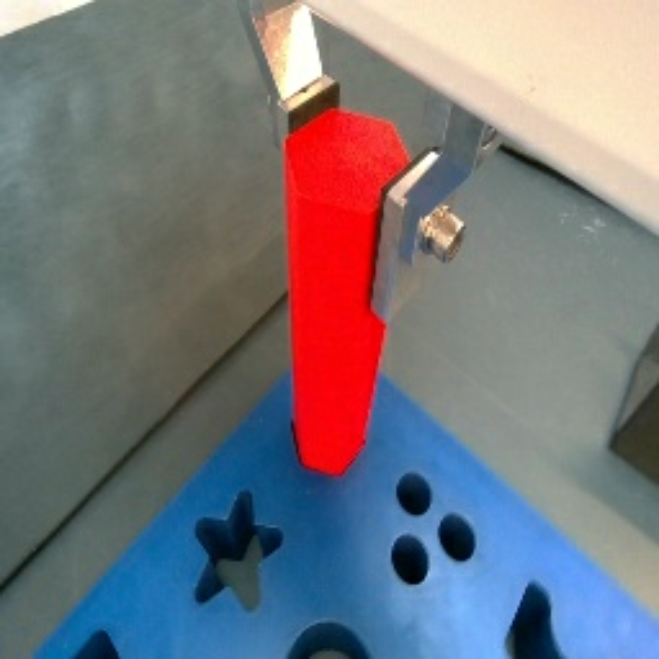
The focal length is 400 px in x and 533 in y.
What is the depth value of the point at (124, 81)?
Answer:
About 28.4 centimetres
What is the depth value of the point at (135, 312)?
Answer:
About 28.3 centimetres
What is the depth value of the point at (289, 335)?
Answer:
About 33.8 centimetres
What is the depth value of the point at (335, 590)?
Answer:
About 19.7 centimetres
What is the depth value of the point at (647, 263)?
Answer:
About 37.8 centimetres
